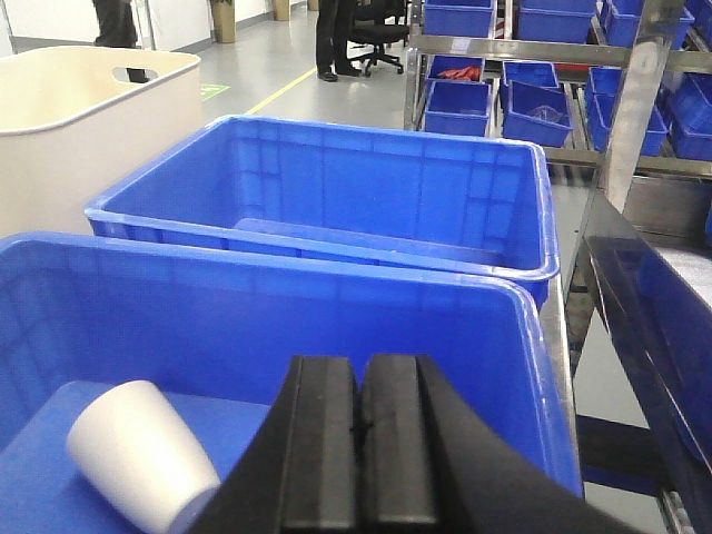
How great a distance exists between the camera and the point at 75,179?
553 mm

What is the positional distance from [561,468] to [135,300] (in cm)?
35.5

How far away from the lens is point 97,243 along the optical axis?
1.494 feet

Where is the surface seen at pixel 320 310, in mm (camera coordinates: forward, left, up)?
(444, 24, -49)

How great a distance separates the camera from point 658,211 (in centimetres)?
70.3

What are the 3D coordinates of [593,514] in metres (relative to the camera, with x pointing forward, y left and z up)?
(0.072, -0.031, -0.034)

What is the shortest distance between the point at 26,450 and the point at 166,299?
6.73 inches

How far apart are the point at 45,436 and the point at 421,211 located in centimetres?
50.0

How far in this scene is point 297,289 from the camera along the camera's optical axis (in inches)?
17.25

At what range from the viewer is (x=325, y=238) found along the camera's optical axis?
78.7cm

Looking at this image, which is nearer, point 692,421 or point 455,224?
point 692,421

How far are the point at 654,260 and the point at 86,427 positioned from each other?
448 mm

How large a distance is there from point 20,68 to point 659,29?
2.659ft

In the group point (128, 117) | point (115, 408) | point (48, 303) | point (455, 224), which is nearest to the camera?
point (115, 408)

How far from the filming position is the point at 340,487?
7.7 centimetres

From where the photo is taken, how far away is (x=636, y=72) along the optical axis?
63.0 cm

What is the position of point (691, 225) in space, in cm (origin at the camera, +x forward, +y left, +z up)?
(70.0, -43.1, 3.2)

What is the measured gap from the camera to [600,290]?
0.599 meters

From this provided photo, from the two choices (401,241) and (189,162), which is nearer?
(189,162)

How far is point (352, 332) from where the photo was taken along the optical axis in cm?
44.9

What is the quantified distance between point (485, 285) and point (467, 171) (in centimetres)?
32.8

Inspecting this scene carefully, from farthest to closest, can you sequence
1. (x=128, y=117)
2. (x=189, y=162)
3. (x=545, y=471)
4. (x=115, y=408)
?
1. (x=189, y=162)
2. (x=128, y=117)
3. (x=115, y=408)
4. (x=545, y=471)
